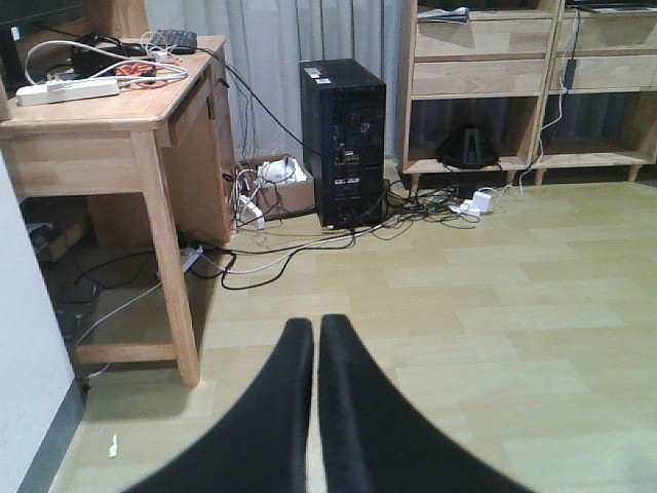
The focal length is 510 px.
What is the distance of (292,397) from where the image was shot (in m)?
0.081

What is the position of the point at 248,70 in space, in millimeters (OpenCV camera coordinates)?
(-332, -756, 2463)

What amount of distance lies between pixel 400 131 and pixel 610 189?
1036mm

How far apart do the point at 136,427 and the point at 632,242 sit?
1880 millimetres

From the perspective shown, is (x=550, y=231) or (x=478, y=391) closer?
(x=478, y=391)

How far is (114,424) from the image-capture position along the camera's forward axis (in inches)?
50.54

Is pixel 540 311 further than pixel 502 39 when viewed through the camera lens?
No

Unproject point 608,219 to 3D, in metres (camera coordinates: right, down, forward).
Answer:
(1.234, -0.030, 2.171)

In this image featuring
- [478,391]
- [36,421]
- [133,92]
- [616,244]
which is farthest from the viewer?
[616,244]

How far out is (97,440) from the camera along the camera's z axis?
4.076 feet

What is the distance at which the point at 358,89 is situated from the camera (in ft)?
6.156

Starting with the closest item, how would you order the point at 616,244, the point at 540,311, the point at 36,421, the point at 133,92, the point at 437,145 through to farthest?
the point at 36,421 → the point at 133,92 → the point at 540,311 → the point at 616,244 → the point at 437,145

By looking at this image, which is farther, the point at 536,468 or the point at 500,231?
the point at 500,231

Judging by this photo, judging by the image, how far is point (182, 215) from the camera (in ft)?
6.644

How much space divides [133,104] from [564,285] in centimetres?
147.9

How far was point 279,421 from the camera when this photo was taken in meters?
0.074

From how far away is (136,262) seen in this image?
1974mm

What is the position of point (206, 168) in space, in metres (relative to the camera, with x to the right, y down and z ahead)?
(-0.423, -0.218, 1.936)

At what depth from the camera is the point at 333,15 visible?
239.4 centimetres

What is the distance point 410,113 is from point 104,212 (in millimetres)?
1365

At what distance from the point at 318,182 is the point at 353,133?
28.1 centimetres

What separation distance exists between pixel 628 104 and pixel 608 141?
0.208 metres

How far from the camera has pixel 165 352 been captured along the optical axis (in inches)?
53.09
